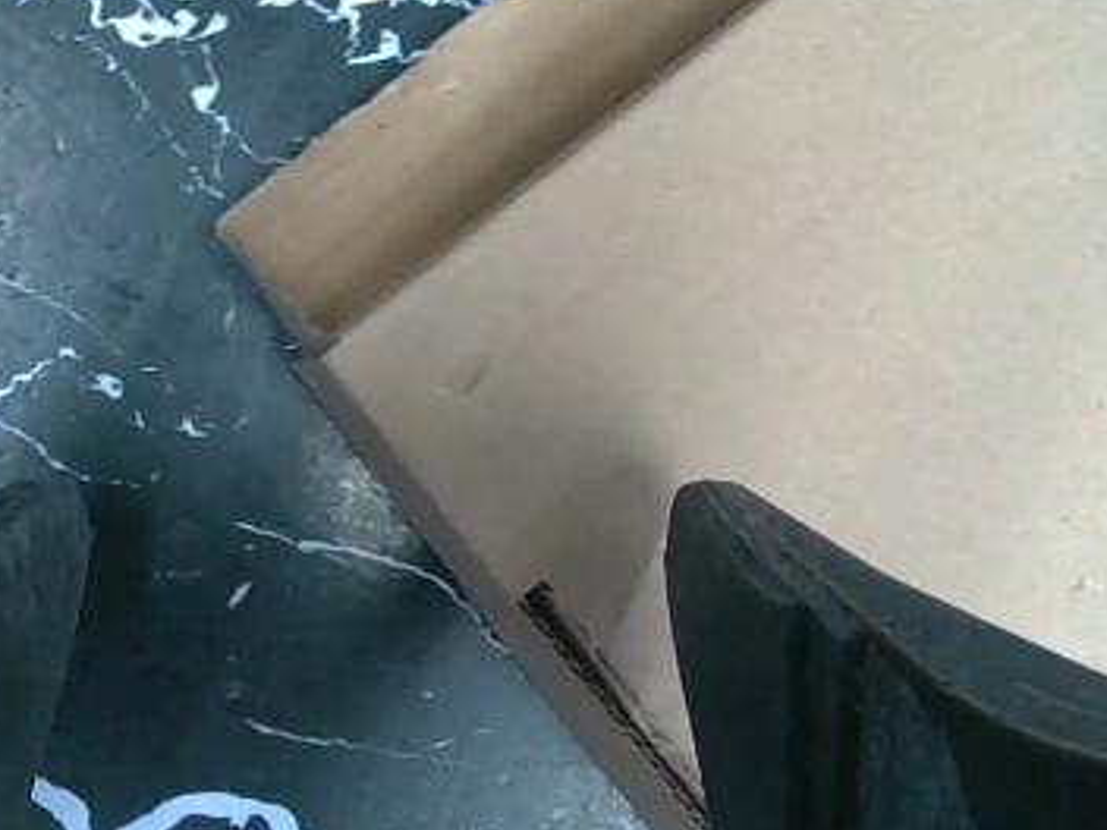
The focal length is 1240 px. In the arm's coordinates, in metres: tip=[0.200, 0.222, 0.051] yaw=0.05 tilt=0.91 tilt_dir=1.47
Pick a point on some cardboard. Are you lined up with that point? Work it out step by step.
Cardboard: pixel (1011, 249)
Going straight down, the gripper lands at: (321, 486)
Error right in the image ≈ 0.090 m
Error up in the image ≈ 0.034 m
Image right, in the arm's axes = (cos(yaw), sin(yaw)) = (cos(0.05), sin(0.05)) = (0.999, 0.050)
Image up, in the arm's axes = (-sin(yaw), cos(yaw)) = (-0.050, 0.999)
Move = error right · image right + error up · image up = 0.090 · (0.999, 0.050) + 0.034 · (-0.050, 0.999) = (0.088, 0.038) m
Goal = tip + move = (0.200, 0.222) + (0.088, 0.038) = (0.288, 0.260) m
Length of the move = √(0.088² + 0.038²) = 0.096 m
Lined up (within 0.02 m)? 0.096 ≥ 0.02, so no
